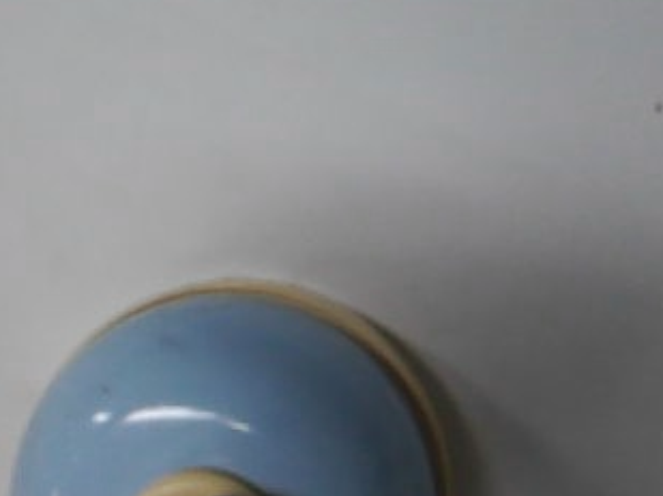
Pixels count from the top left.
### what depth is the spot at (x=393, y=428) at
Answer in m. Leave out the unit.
0.137

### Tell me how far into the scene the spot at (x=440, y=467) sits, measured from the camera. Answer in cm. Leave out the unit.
15.4

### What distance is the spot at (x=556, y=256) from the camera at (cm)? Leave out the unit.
16.6

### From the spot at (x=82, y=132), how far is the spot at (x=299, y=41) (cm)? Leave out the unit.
3.7

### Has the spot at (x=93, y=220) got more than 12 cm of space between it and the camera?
Yes.

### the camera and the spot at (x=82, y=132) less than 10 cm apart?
No.

